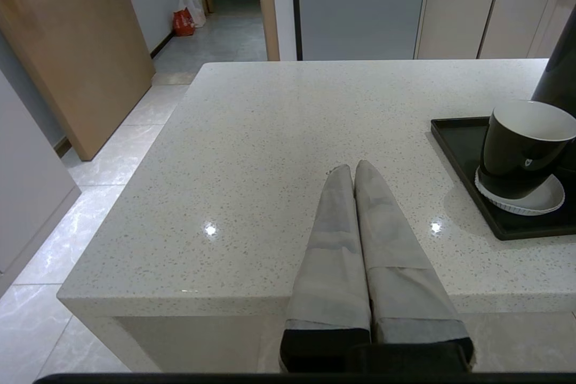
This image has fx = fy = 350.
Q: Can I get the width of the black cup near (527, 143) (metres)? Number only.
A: 0.086
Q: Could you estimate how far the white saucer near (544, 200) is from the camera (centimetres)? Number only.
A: 42.0
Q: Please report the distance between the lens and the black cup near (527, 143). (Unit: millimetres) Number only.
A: 363
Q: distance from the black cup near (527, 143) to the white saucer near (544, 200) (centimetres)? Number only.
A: 10.0
